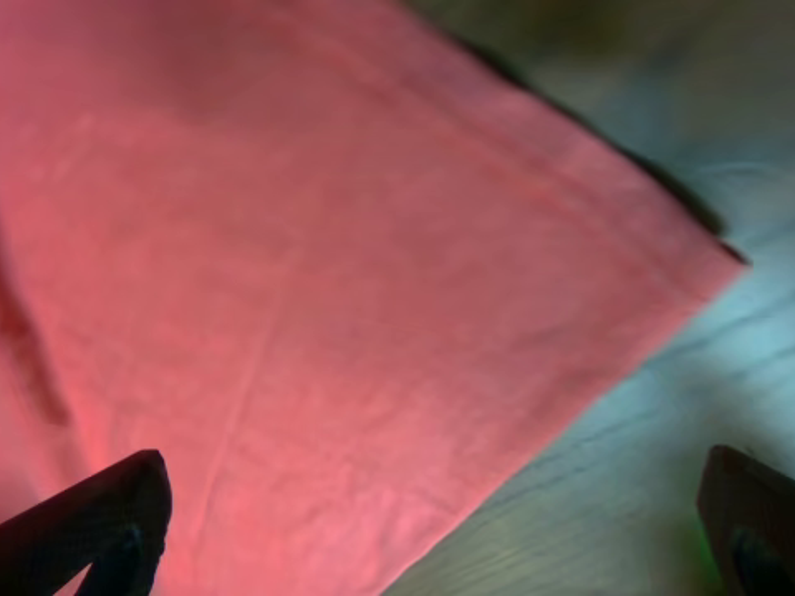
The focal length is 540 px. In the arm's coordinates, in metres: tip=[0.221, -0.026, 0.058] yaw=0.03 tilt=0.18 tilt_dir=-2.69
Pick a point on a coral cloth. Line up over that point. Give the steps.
Coral cloth: pixel (290, 264)
Going straight down, the gripper lands at: (473, 295)
Error right in the image ~ -0.057 m
Error up in the image ~ 0.005 m
Image right, in the arm's axes = (cos(yaw), sin(yaw)) = (cos(0.03), sin(0.03)) = (1.000, 0.030)
Image up, in the arm's axes = (-sin(yaw), cos(yaw)) = (-0.030, 1.000)
Move = error right * image right + error up * image up = -0.057 * (1.000, 0.030) + 0.005 * (-0.030, 1.000) = (-0.057, 0.003) m
New position = tip + move = (0.221, -0.026) + (-0.057, 0.003) = (0.164, -0.023) m
Length of the move = sqrt((-0.057)**2 + 0.003**2) = 0.057 m
Already lined up (within 0.02 m)? 0.057 >= 0.02, so no
